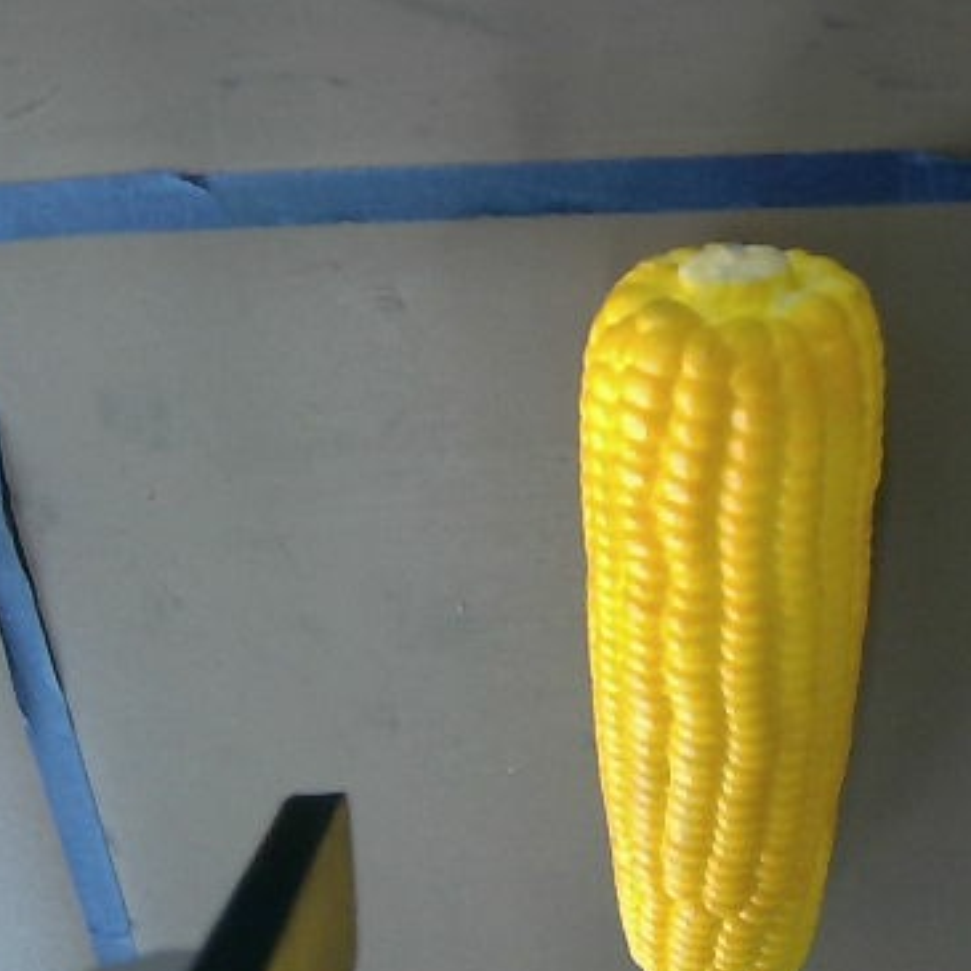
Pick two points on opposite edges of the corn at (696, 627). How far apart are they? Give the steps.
Physical size ≈ 4.6 cm
Edge pixels: (589, 627), (860, 627)
Size in pixels = 860 - 589 = 271 px
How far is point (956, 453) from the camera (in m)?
0.23
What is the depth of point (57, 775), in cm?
26.5
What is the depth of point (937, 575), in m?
0.25
